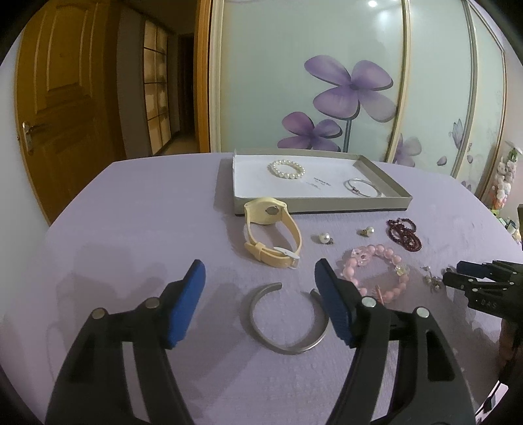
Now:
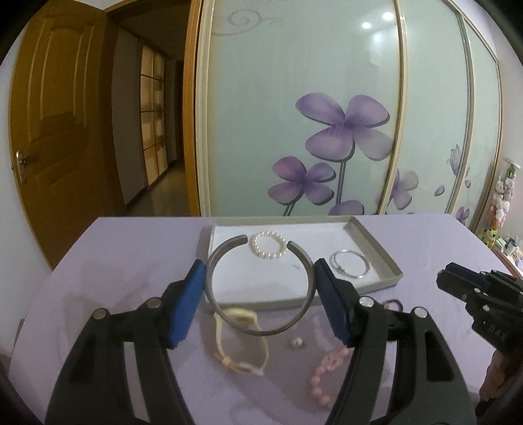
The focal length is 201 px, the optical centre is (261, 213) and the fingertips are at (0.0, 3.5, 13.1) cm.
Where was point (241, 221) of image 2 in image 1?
[259, 151]
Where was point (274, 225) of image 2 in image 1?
[291, 155]
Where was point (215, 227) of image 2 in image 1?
[235, 156]
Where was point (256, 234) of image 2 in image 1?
[274, 161]
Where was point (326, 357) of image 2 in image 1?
[355, 251]
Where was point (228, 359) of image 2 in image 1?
[260, 245]
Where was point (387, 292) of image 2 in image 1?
[399, 213]
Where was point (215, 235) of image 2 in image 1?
[235, 163]
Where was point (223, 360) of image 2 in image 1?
[256, 245]
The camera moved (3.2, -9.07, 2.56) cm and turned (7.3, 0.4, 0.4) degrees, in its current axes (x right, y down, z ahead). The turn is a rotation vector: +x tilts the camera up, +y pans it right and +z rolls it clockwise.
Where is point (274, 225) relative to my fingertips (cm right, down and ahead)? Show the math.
Same point in image 1: (291, 155)
Lens distortion: small
Without the rotation = (291, 155) rotated by (-7.3, -0.4, -0.4) degrees = (288, 182)
Shift in y = 182 - 225 = -43 px
Pixels from centre = 182 - 213 = -31 px
Depth = (focal length * move down - pixels from centre * move ahead) / shift = (201 * (-9.07) - (-31) * 2.56) / (-43) = (-1823.07 - (-79.36)) / (-43) = -1743.71 / (-43) = 40.6 cm
Right of the camera ≈ 2.8 cm
Down from the camera ≈ 2.3 cm
Offset = (right, down, depth) - fingertips = (2.8, 2.3, 40.6) - (0.0, 3.5, 13.1) = (2.8, -1.2, 27.5) cm
Between the fingers? no
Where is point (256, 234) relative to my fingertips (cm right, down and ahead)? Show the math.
Same point in image 1: (274, 161)
Lens distortion: small
Without the rotation = (274, 161) rotated by (-7.3, -0.4, -0.4) degrees = (272, 188)
Shift in y = 188 - 234 = -46 px
Pixels from centre = 188 - 213 = -25 px
Depth = (focal length * move down - pixels from centre * move ahead) / shift = (201 * (-9.07) - (-25) * 2.56) / (-46) = (-1823.07 - (-64)) / (-46) = -1759.07 / (-46) = 38.2 cm
Right of the camera = (x - centre x) * depth / focal length = (256 - 261) * 38.2 / 201 = -1.0 cm
Down from the camera = (y - centre y) * depth / focal length = (234 - 213) * 38.2 / 201 = 4.0 cm
Offset = (right, down, depth) - fingertips = (-1.0, 4.0, 38.2) - (0.0, 3.5, 13.1) = (-1.0, 0.5, 25.1) cm
Between the fingers? no
